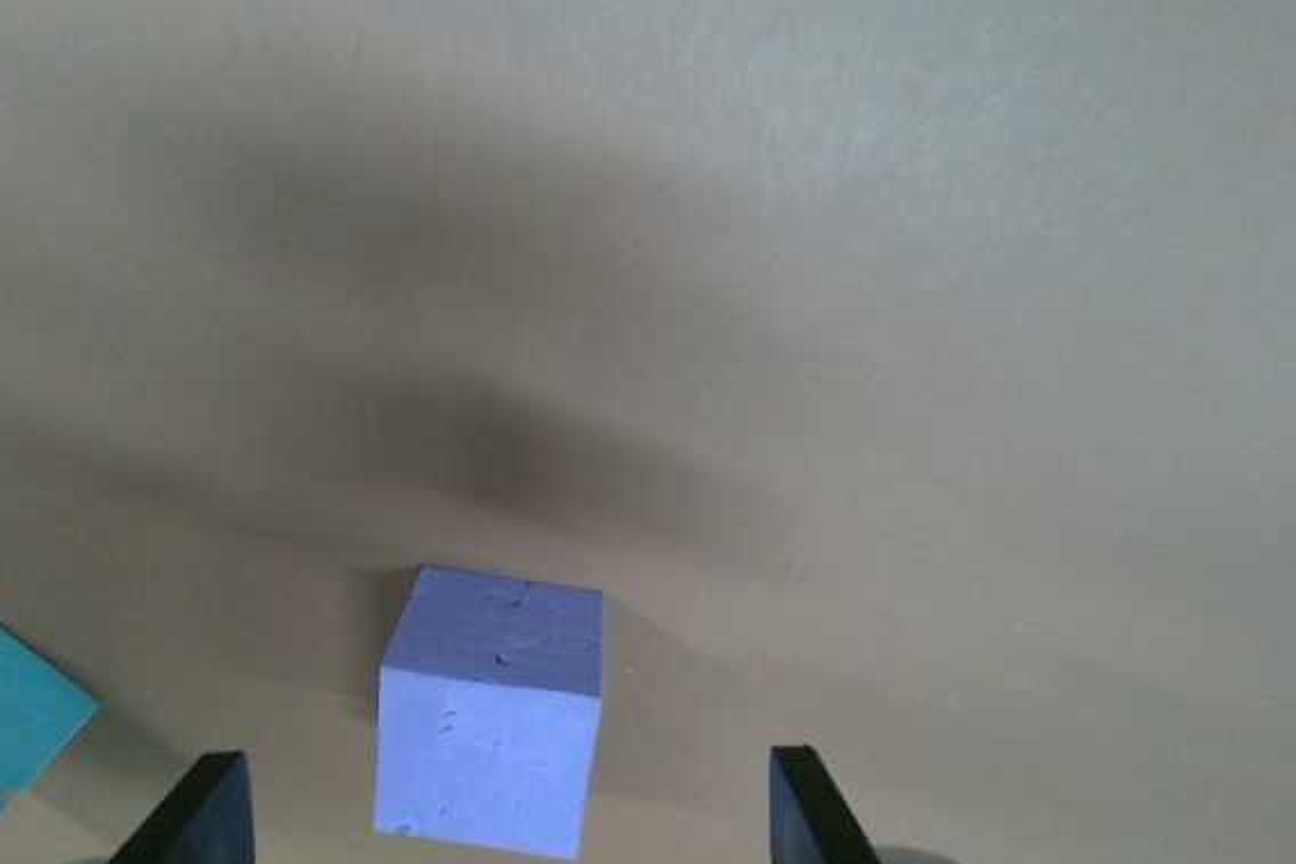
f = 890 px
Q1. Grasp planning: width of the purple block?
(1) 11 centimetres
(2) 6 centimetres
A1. (2)

